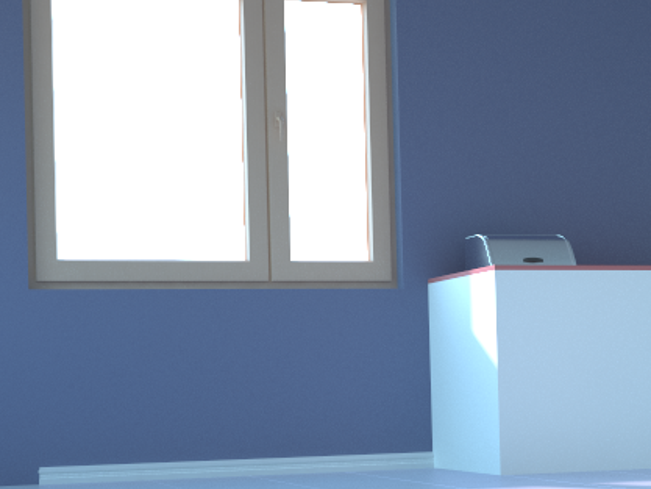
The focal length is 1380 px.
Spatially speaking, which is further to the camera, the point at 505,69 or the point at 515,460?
the point at 505,69

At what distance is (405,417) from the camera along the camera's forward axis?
214 inches

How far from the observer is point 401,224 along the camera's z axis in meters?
5.53

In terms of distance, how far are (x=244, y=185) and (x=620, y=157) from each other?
1618 millimetres

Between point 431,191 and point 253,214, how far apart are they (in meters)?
0.74

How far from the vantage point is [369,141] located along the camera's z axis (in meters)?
5.58

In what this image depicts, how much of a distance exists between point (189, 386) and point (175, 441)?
212mm

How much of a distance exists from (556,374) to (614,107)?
1411mm

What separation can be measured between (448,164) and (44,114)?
1614mm

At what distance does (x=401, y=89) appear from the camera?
5596 millimetres

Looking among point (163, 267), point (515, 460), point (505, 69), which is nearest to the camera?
point (515, 460)

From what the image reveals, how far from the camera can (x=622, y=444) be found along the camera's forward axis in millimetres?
5072

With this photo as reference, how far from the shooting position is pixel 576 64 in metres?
5.86

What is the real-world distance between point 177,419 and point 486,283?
1.25 m

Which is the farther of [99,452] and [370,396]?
[370,396]

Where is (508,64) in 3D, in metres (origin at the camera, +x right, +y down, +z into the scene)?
(0.74, -0.73, 5.76)

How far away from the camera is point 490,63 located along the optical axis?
5.74 m

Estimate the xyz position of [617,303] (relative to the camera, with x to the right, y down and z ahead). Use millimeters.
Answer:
(1069, 221, 5123)

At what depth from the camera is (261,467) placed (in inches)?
206

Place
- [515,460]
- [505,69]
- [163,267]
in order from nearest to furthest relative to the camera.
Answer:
1. [515,460]
2. [163,267]
3. [505,69]

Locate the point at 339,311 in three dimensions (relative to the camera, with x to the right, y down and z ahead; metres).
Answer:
(0.05, 0.26, 5.41)

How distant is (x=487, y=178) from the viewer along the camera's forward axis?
18.6 feet
